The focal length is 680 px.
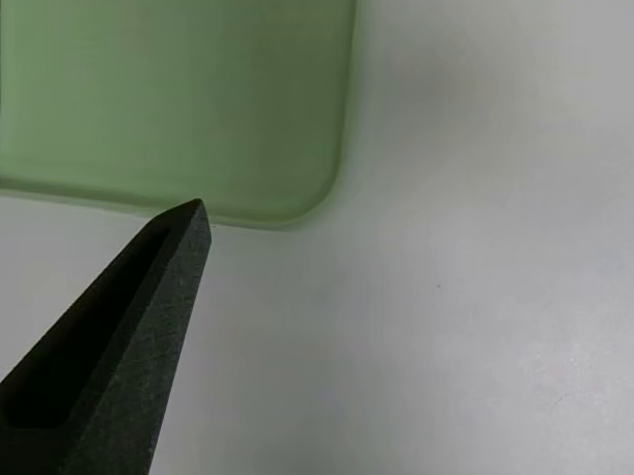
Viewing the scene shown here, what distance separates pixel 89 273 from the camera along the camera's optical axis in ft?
1.144

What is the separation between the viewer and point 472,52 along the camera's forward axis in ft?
0.988

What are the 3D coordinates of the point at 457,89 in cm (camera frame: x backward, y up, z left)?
(-30.4, 6.8, -6.5)

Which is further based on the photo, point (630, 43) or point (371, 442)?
point (371, 442)

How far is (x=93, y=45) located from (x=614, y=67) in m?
0.243

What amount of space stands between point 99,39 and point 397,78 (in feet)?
0.471

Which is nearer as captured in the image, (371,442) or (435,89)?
(435,89)

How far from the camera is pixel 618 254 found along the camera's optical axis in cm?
29.5

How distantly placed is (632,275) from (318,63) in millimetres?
175

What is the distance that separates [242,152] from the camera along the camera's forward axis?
1.073ft

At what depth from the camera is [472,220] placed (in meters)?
0.308

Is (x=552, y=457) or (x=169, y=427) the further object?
(x=169, y=427)

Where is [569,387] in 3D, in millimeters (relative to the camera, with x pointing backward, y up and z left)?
(-305, -71, -119)

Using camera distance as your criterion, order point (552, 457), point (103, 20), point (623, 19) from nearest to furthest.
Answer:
1. point (623, 19)
2. point (552, 457)
3. point (103, 20)

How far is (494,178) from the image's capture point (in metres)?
0.304

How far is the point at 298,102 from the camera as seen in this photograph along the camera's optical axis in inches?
12.57

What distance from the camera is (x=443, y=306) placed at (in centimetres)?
31.4

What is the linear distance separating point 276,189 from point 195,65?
69 mm

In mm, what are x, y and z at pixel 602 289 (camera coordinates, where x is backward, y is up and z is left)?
(-298, -24, -132)

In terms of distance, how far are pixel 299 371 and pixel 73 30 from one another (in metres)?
0.195

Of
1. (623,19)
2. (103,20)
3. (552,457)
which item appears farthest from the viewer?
(103,20)

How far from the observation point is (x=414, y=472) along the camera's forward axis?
0.324 m

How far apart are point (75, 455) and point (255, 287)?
0.259 m
